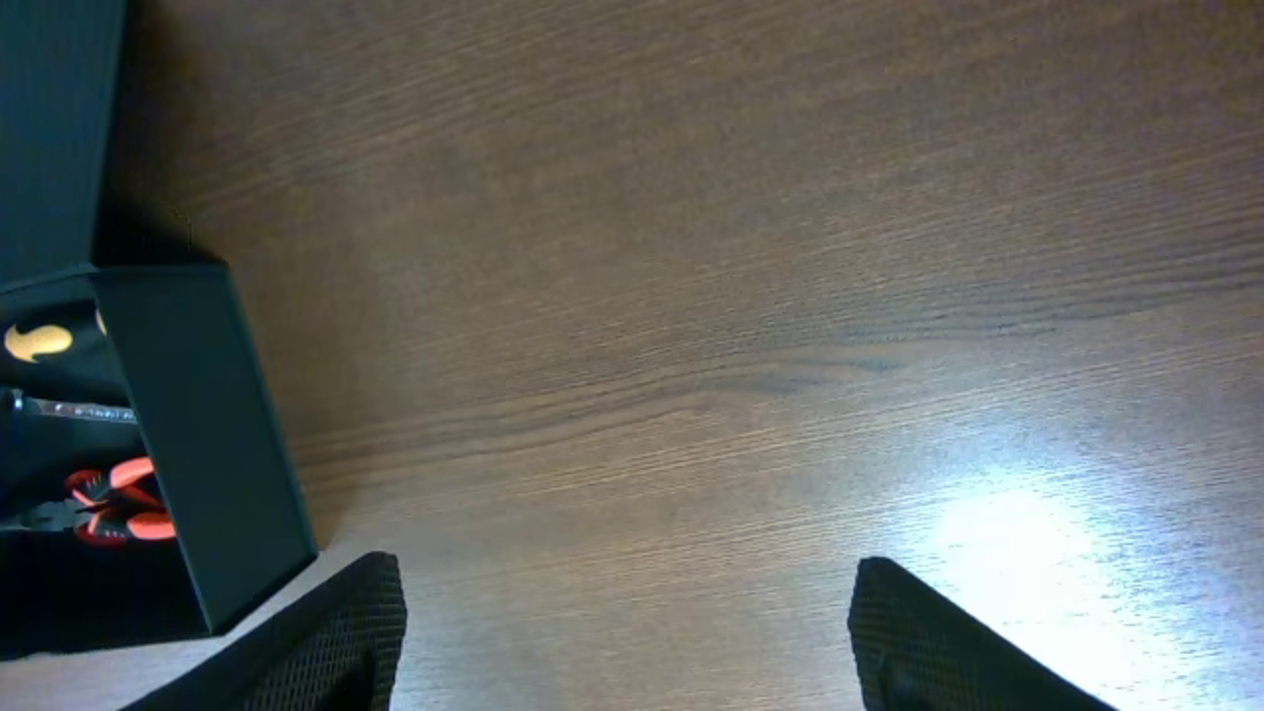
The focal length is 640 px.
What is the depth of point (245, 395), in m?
0.358
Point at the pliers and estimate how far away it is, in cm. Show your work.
Location: (111, 512)
Edge pixels: (74, 474), (90, 542)
Size in the image = sqrt((90 - 74)^2 + (542 - 474)^2) = 70 px
Actual size: about 4.1 cm
Distance from the camera = focal length * actual size / size in the image = 640 * 4.1 / 70 = 37.5 cm
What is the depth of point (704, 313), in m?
0.330
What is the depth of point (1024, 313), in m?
0.310
